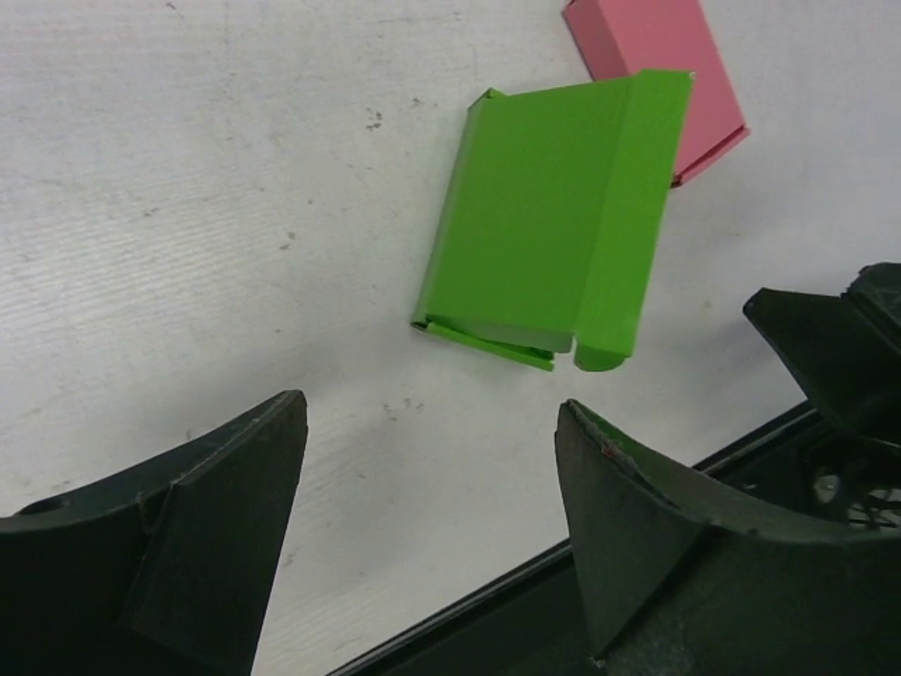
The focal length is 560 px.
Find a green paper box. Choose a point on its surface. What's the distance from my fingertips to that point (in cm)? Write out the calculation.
Where the fingertips would meet: at (428, 408), depth ~ 14.9 cm
Green paper box: at (542, 257), depth ~ 24.4 cm
Ahead = object depth - fingertip depth = 24.4 - 14.9 = 9.5 cm
Right of the fingertips ~ 4.7 cm
Down from the fingertips ~ -5.5 cm
Distance = sqrt(ahead**2 + right**2 + down**2) = sqrt(9.5**2 + 4.7**2 + (-5.5)**2) = 11.9 cm
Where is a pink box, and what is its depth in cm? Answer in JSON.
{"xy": [624, 35], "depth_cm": 32.2}
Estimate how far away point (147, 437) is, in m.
0.242
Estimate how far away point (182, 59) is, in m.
0.245
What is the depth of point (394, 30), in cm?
28.7
